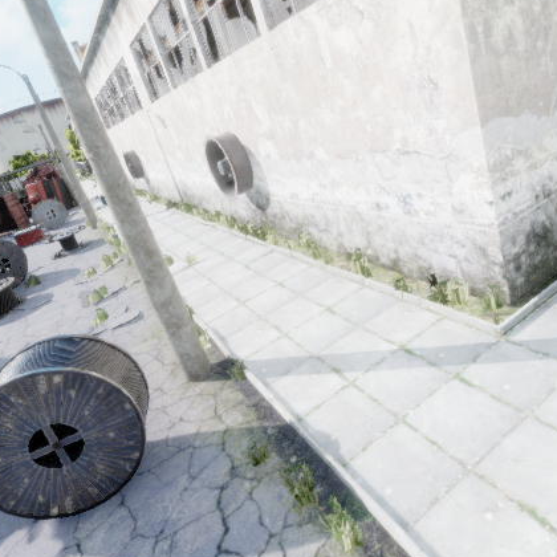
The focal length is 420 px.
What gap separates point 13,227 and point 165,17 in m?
23.8

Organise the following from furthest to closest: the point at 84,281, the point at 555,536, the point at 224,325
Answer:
the point at 84,281, the point at 224,325, the point at 555,536

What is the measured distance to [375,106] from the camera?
7008mm

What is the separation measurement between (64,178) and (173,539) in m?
38.7

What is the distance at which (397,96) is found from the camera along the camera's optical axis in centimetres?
650

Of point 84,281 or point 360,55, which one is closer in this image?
point 360,55

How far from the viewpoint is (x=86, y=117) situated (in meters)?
5.87

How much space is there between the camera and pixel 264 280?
10.6 meters

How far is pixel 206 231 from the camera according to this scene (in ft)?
54.1

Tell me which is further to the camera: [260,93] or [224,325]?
[260,93]

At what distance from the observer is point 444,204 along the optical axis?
22.4 ft

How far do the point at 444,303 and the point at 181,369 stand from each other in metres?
4.69

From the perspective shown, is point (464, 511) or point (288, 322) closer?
point (464, 511)

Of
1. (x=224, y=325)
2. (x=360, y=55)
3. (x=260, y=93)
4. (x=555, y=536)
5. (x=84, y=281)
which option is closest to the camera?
(x=555, y=536)

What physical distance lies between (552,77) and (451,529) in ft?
20.1

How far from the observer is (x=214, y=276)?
1192cm

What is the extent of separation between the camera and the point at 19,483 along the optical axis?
556 centimetres

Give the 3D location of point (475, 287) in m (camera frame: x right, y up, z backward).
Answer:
(3.28, -0.10, -7.17)

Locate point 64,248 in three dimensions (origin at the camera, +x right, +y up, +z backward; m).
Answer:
(-10.61, 1.58, -20.92)

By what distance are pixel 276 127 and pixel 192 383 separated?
248 inches

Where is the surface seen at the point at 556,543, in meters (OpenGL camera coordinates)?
(2.35, -2.20, -3.93)

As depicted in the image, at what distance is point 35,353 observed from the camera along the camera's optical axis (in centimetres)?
562

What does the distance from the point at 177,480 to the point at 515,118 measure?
267 inches
